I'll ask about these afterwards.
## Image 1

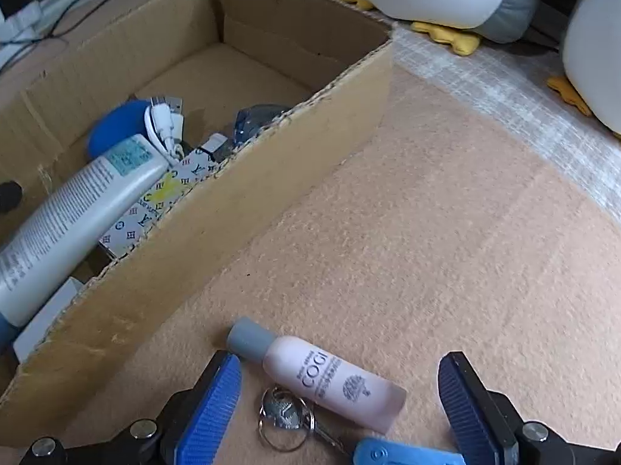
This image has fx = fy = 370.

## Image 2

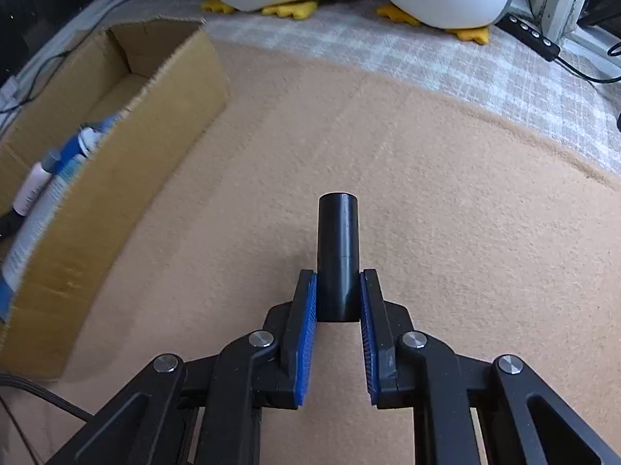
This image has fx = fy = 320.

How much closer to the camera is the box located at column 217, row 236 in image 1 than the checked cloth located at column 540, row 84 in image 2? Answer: 2.8 inches
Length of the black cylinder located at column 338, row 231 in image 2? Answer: about 2.0 inches
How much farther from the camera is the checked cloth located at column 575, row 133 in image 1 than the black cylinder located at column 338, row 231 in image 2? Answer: 3.6 inches
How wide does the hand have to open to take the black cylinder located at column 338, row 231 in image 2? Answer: about 0.6 inches
